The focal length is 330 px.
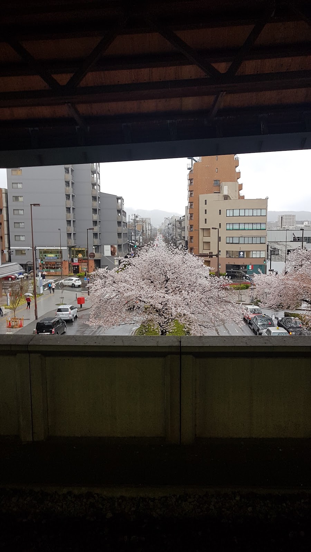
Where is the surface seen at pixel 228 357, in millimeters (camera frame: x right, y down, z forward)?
(801, 900, 3566)

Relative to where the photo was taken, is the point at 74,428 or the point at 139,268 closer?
the point at 74,428

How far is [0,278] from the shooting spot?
1230 inches

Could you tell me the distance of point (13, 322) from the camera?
21.6 meters

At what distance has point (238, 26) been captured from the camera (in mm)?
3900

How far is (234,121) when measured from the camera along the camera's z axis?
5.51 m

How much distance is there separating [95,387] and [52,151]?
14.0 feet

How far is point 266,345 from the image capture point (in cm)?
353

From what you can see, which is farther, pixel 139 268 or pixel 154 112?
pixel 139 268

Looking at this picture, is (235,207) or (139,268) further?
(235,207)

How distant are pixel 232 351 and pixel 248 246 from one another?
42.9 meters

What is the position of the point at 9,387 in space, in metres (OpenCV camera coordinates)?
(-1.65, 1.26, 3.69)

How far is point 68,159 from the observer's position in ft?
19.8

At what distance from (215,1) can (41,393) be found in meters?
4.73

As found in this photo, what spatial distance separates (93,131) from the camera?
225 inches

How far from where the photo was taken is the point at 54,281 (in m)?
44.1

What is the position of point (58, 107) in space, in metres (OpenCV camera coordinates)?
(-1.58, -2.75, 5.31)

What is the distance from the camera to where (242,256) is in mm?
45000

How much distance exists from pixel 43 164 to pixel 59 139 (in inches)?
28.3

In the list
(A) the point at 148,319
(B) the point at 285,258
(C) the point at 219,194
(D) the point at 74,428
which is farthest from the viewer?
(C) the point at 219,194

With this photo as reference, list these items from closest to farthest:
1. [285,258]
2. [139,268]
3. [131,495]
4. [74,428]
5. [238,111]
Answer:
[131,495]
[74,428]
[238,111]
[139,268]
[285,258]

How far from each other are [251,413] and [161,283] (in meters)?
14.3

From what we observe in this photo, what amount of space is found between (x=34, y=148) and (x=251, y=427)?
5469mm
